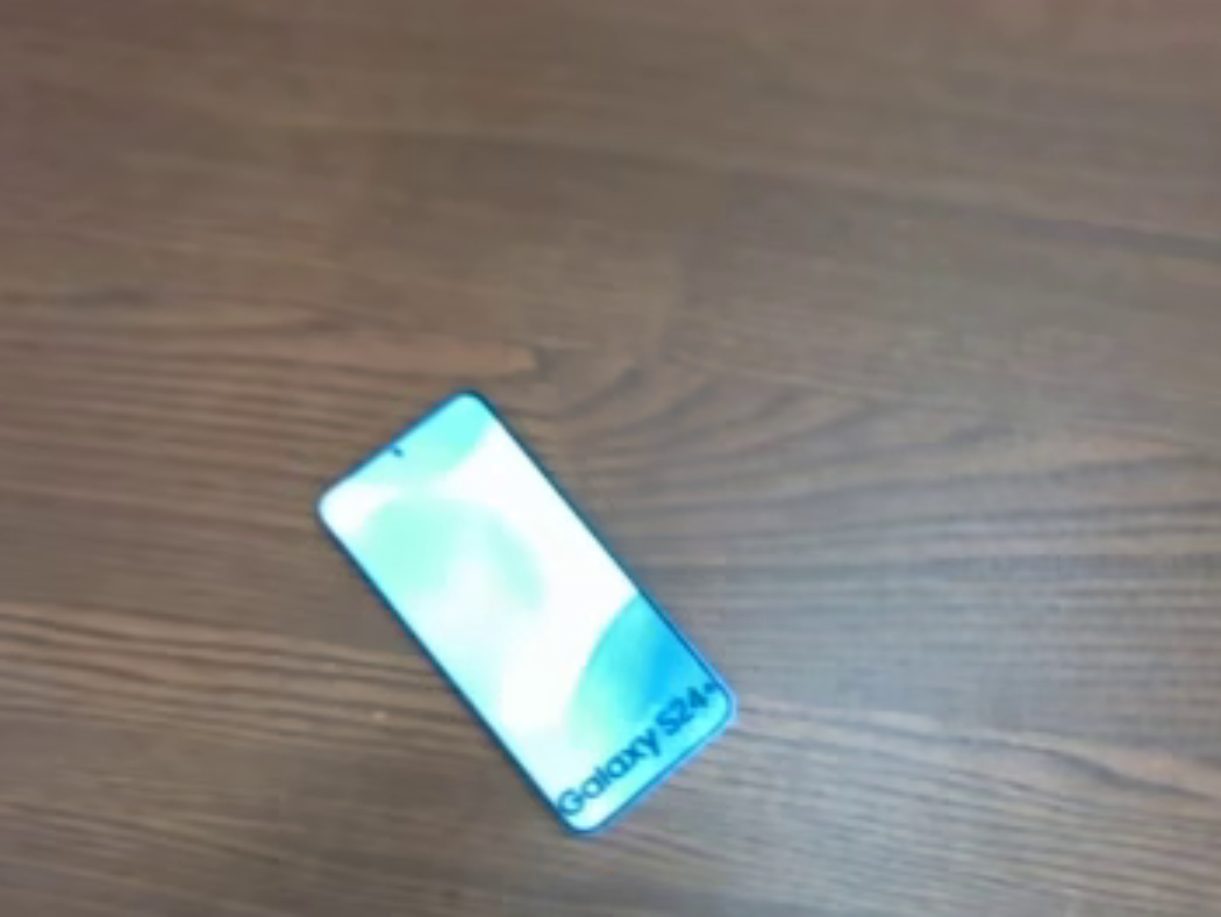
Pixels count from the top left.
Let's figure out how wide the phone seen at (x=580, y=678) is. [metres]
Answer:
approx. 0.072 metres
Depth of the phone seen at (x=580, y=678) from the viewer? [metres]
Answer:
approx. 0.406 metres
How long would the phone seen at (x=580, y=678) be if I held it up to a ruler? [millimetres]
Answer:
approx. 157 millimetres
